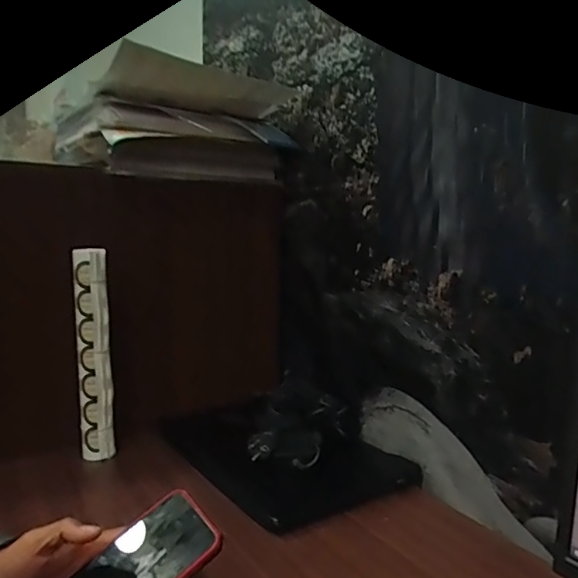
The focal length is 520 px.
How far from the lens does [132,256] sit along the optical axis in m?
0.866

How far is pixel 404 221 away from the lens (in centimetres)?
76.9

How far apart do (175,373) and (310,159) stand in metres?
0.465

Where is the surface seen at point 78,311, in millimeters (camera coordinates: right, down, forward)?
(-316, 34, 783)

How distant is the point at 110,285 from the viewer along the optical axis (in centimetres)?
82.2

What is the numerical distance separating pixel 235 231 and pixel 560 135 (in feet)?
2.007

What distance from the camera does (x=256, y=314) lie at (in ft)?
3.608

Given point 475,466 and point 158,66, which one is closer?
point 475,466

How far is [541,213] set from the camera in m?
0.593

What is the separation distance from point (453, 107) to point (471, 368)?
0.343 metres

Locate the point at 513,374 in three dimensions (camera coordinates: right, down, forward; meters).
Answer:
(0.274, 0.104, 0.636)

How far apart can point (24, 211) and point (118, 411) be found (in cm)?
36.4

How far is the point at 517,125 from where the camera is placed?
23.96 inches

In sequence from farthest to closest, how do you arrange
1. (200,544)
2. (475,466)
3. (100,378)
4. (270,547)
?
(100,378), (475,466), (270,547), (200,544)

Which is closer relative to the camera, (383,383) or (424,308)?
(424,308)

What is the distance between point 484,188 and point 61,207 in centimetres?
56.7

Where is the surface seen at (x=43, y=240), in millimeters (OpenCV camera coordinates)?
(-353, -70, 750)

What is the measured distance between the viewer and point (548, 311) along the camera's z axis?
594 mm

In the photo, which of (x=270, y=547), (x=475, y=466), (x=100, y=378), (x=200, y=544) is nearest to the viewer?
(x=200, y=544)

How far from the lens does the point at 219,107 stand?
0.946 m

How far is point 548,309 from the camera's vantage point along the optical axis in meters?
0.594

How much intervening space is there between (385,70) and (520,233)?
1.108 feet

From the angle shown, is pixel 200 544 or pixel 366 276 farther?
pixel 366 276
